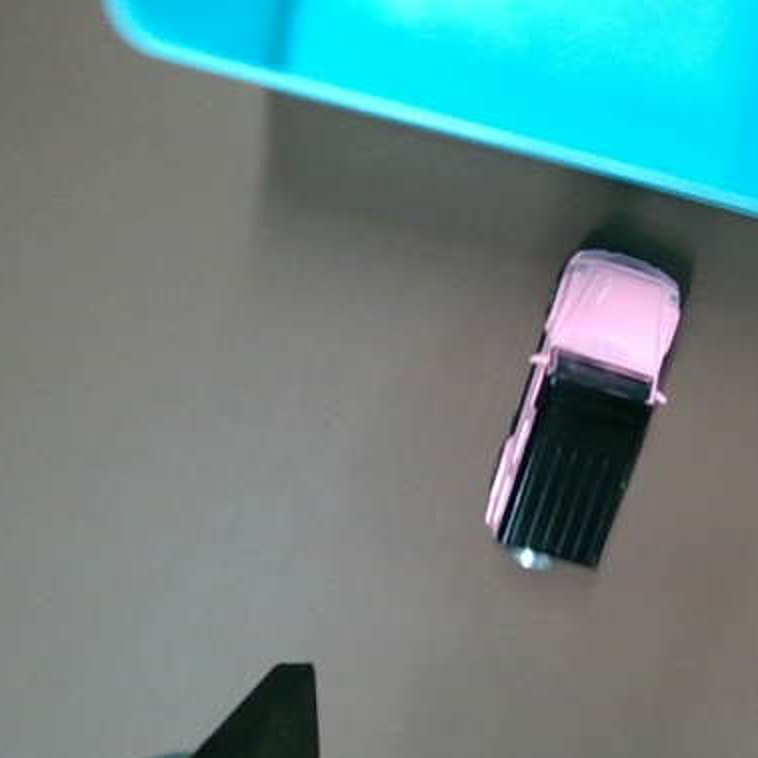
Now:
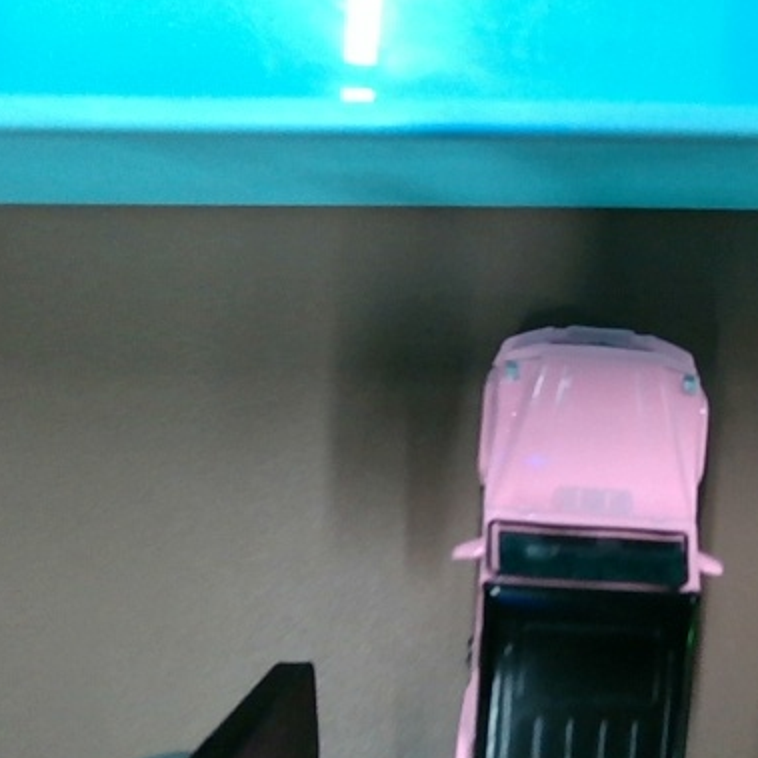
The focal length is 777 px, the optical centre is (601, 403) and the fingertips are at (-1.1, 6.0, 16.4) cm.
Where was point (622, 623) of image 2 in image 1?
[612, 409]
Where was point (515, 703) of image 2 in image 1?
[550, 435]
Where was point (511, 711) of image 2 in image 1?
[547, 438]
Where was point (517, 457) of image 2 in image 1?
[573, 317]
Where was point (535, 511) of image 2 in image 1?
[577, 346]
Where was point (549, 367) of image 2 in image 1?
[601, 274]
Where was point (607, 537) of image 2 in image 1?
[611, 370]
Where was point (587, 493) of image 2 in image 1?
[605, 345]
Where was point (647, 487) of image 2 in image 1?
[637, 350]
